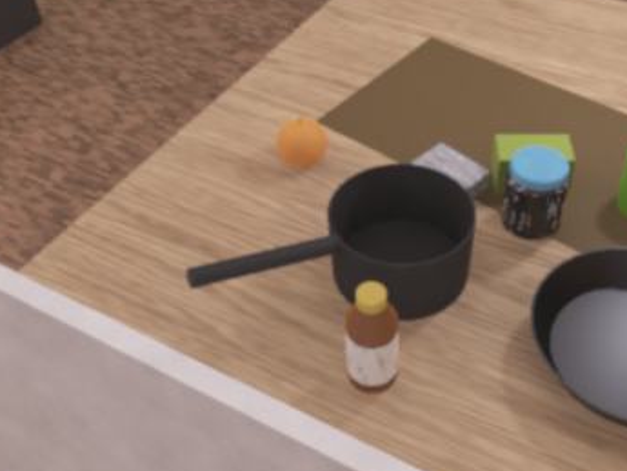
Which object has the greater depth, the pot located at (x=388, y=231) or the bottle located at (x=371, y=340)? the pot
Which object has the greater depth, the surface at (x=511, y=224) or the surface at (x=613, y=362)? the surface at (x=511, y=224)
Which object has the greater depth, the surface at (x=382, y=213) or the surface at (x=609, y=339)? the surface at (x=382, y=213)
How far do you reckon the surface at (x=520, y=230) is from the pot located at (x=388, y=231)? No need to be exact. 17 cm
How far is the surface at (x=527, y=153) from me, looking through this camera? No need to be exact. 98 cm
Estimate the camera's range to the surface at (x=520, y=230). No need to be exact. 100 cm
